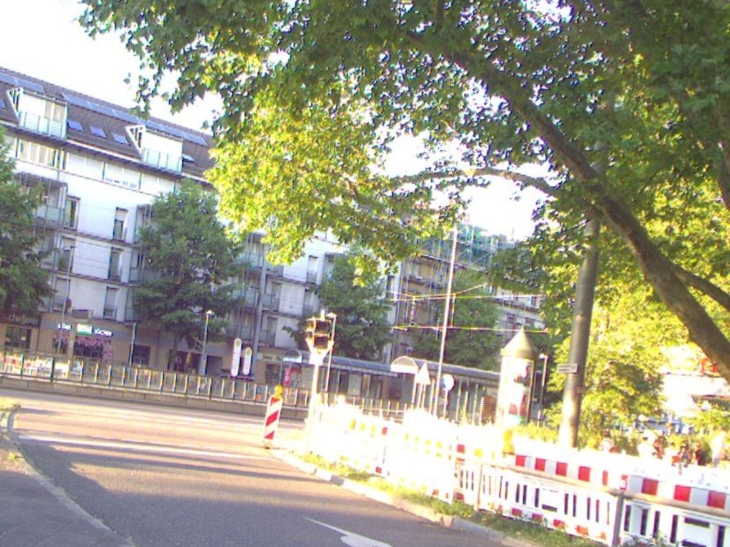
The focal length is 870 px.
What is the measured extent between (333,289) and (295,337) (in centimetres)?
502

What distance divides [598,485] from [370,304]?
190 ft

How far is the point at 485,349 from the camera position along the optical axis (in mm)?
78981

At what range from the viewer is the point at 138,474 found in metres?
11.8

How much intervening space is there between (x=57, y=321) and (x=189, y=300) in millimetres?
9507

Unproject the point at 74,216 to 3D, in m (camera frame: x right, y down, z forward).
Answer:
(-20.03, -3.99, 59.00)

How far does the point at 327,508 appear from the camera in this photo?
11.6 m

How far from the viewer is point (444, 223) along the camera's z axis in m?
24.2

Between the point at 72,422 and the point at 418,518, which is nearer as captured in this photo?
the point at 418,518

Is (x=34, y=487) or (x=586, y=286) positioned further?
(x=586, y=286)

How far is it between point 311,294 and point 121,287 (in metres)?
18.4

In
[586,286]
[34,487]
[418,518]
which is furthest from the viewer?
[586,286]

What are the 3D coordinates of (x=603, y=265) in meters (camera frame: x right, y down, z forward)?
(6.16, -0.12, 24.68)

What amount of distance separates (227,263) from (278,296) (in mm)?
11843

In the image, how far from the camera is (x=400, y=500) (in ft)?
43.9

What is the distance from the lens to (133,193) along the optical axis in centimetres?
6211

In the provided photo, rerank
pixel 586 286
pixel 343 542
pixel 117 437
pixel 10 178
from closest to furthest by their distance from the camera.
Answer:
pixel 343 542, pixel 117 437, pixel 586 286, pixel 10 178

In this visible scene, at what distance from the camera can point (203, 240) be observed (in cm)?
5820

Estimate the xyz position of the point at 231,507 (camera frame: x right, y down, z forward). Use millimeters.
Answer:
(-1568, 2654, 10026)

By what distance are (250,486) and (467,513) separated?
10.4 ft

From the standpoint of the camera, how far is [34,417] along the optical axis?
1887 centimetres

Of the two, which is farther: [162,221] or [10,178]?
[162,221]

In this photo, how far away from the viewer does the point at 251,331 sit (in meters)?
67.6
